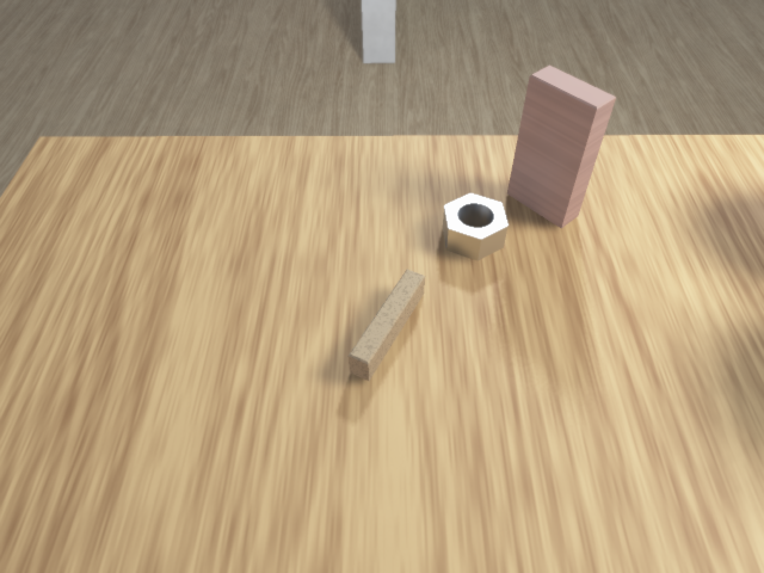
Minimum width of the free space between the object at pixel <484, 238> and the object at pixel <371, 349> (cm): 3.5
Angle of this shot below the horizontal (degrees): 49
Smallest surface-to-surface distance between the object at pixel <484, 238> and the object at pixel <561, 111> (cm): 2.4
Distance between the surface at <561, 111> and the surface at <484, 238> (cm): 7.4
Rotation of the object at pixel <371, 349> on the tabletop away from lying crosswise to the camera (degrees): 62
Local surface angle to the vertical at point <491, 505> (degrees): 90
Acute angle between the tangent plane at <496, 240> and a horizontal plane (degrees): 90
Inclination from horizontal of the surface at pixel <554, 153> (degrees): 90
